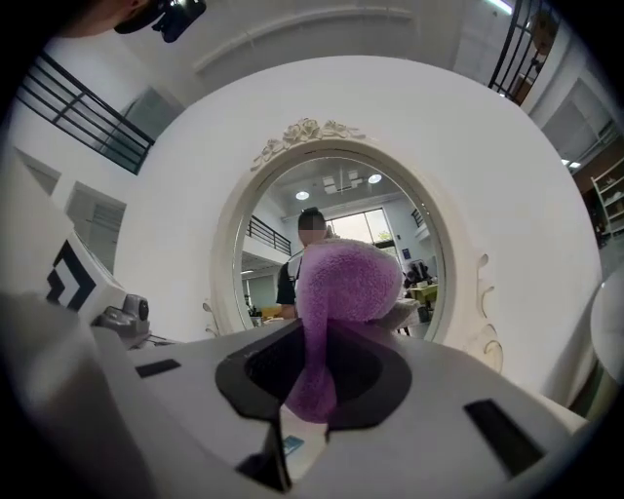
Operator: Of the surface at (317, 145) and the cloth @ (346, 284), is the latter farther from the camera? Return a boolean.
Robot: False
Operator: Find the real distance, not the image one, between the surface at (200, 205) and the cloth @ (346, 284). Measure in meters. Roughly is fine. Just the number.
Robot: 0.49
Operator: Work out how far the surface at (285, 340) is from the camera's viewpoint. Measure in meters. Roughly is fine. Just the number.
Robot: 0.08
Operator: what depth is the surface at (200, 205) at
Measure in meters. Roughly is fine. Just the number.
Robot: 0.38
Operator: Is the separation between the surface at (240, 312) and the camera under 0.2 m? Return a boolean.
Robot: False
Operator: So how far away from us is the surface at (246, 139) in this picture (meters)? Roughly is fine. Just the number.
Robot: 0.40
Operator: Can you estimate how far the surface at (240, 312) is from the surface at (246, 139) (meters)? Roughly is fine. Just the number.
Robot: 0.52
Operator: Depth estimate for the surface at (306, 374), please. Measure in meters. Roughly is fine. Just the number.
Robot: 0.09
